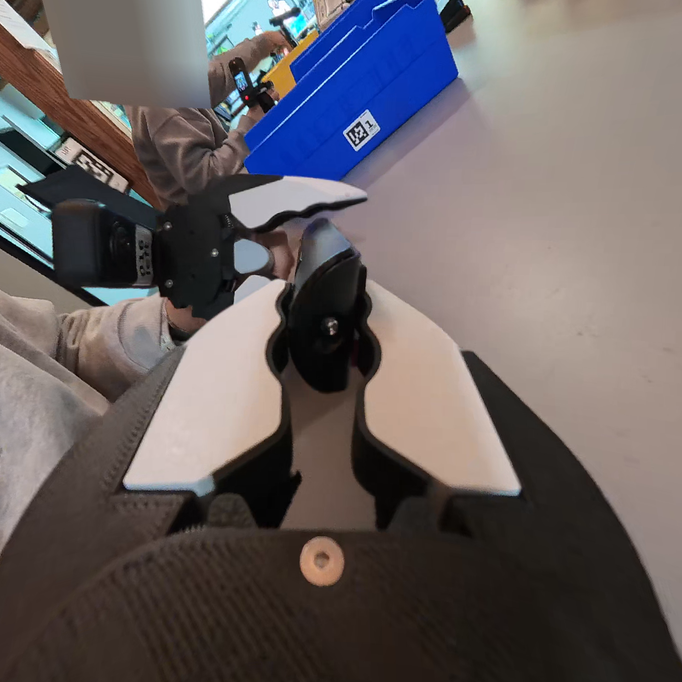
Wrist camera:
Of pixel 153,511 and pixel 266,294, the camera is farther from pixel 266,294.
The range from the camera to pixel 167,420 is 7.5 cm.
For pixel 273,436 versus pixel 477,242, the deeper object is pixel 477,242.
